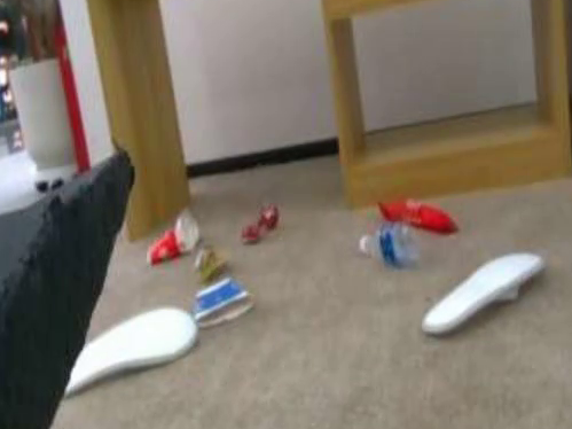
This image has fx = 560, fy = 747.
Which has more distance from the camera: the point at (476, 249) or the point at (299, 247)?
The point at (299, 247)
How far from the camera would you say the point at (239, 177) is? Roughly is fine.
7 feet
The point at (371, 221) is less than 11 feet from camera, true?
Yes
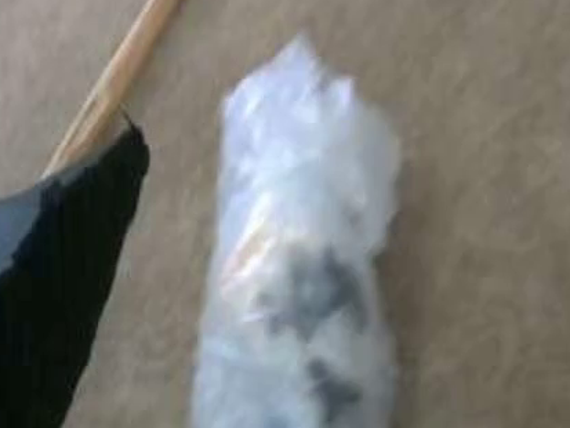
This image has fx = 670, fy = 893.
Which has more distance from the camera: the point at (425, 170) or the point at (213, 228)?
The point at (213, 228)
The point at (543, 267) is less than 1 foot from camera, true?
Yes
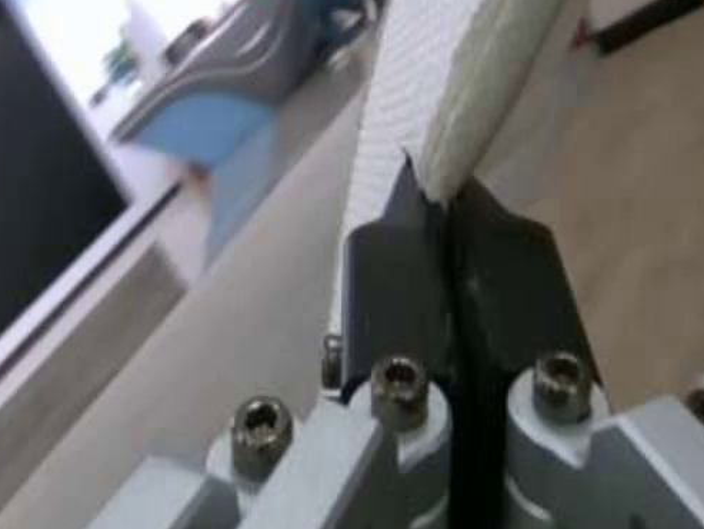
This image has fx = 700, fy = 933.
Which has more distance from the camera: the point at (586, 83) or the point at (671, 67)?
The point at (586, 83)
The point at (679, 139) is less than 5 feet from camera, true?
Yes
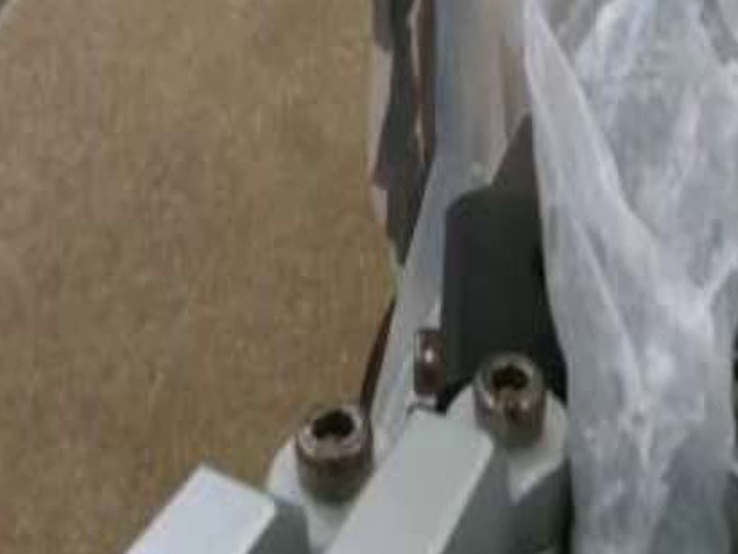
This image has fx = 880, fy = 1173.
The point at (18, 264) is less than 0.79 feet from camera, true?
No
